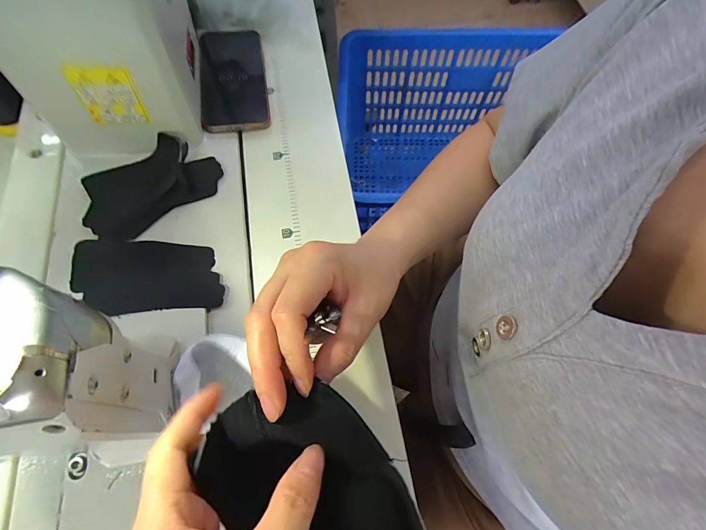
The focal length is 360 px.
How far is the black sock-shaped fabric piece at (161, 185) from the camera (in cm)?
35.6
